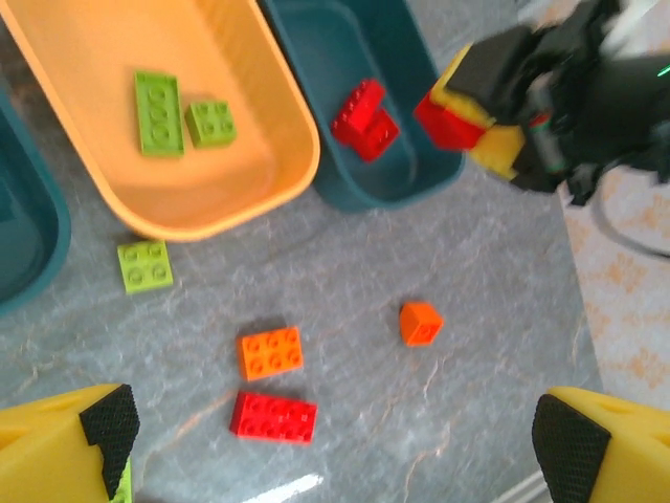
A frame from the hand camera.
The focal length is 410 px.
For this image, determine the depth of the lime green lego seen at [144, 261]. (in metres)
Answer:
0.288 metres
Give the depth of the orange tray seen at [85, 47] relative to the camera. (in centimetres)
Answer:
30.6 centimetres
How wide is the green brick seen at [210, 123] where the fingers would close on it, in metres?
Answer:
0.036 metres
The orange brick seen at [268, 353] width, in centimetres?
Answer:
3.3 centimetres
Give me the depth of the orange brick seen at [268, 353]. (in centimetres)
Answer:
32.3 centimetres
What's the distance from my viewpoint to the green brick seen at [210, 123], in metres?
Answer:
0.323 metres
